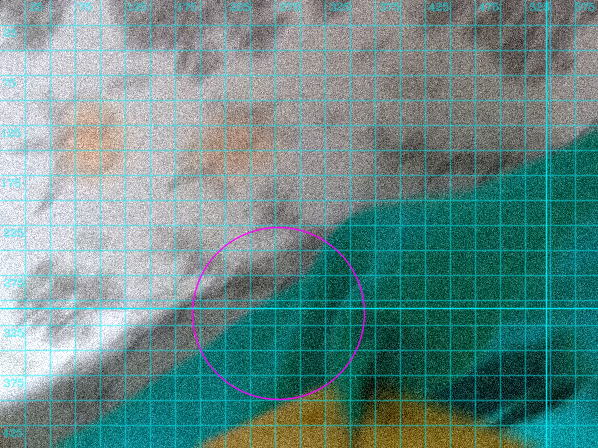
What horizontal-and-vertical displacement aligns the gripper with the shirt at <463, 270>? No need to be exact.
right: 18 millimeters, up: 19 millimeters

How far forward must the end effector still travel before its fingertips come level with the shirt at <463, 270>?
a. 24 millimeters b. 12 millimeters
b.

